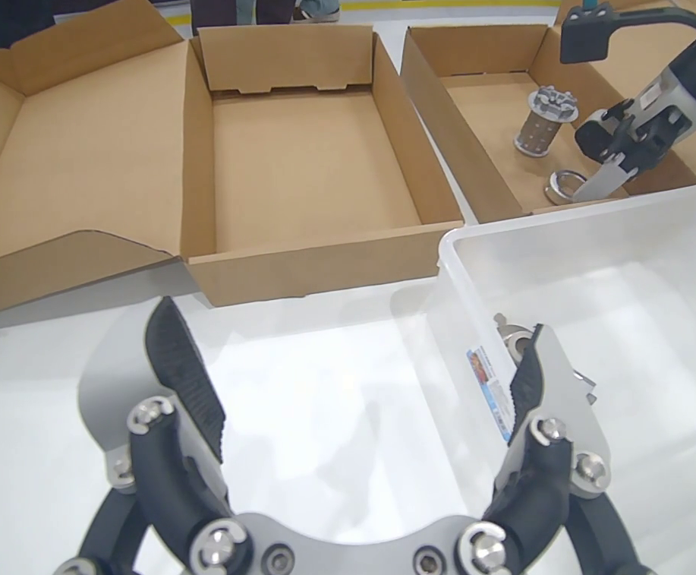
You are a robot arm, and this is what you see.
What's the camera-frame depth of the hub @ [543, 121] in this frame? ~40.9cm
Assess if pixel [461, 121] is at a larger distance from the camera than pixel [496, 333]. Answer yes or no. yes
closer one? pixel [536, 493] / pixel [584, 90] pixel [536, 493]
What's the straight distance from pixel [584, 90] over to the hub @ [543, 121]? ~10.6cm
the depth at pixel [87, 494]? ~23.5cm
